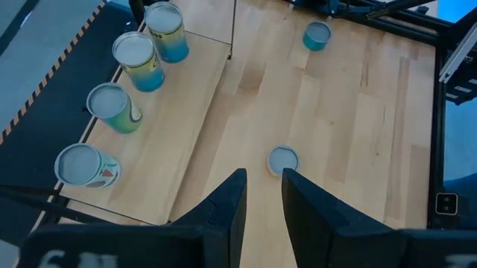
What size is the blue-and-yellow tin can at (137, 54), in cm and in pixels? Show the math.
Actual size ≈ 11.2 cm
Edges: (123, 34), (159, 86)
Size in pixels = √((159 - 123)² + (86 - 34)²) = 63 px
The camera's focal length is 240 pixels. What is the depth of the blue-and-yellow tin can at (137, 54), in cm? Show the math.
Depth = focal length · actual size / size in pixels = 240 · 11.2 / 63 = 42.7 cm
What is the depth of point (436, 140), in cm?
56.1
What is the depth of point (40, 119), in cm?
134.0
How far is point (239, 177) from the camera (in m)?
0.094
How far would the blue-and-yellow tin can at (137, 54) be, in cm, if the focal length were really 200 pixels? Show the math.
Depth = focal length · actual size / size in pixels = 200 · 11.2 / 63 = 35.6 cm
